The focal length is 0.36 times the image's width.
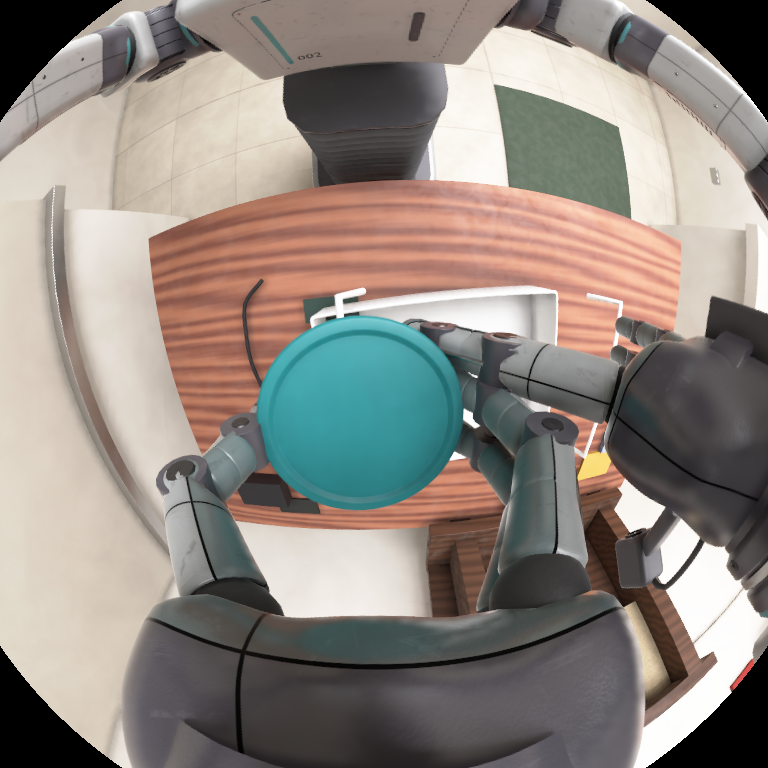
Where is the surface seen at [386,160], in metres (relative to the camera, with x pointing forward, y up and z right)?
(0.547, 0.561, 0.006)

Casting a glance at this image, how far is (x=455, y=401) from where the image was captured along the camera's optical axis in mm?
110

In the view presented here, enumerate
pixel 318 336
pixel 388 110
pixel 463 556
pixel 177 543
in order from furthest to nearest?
pixel 463 556
pixel 388 110
pixel 318 336
pixel 177 543

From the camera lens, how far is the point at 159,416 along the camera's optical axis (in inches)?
37.55

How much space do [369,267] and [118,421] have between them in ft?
3.449

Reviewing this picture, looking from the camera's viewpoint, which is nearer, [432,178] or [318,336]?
[318,336]

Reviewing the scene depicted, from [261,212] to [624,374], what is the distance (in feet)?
2.163

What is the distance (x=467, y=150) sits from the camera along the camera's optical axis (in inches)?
38.24

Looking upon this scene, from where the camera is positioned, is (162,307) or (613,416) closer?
(613,416)

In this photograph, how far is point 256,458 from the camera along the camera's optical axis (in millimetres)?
99

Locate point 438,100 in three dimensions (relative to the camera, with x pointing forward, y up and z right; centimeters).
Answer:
(32.4, 53.0, 10.2)

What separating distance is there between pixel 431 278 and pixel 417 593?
1.042 metres

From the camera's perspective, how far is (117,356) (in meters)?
0.715

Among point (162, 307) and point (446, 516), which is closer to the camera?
point (162, 307)

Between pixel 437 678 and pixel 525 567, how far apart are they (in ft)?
0.084

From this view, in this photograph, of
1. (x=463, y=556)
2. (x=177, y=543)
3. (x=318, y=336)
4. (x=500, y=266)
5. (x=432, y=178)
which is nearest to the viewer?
(x=177, y=543)

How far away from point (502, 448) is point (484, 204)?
0.586 metres

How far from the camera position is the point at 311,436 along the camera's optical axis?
4.20 inches

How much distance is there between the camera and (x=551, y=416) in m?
0.076

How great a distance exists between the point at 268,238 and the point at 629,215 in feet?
6.356

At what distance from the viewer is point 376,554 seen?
101.9cm

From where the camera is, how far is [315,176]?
839mm

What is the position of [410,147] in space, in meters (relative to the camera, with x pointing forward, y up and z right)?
(0.477, 0.539, 0.060)
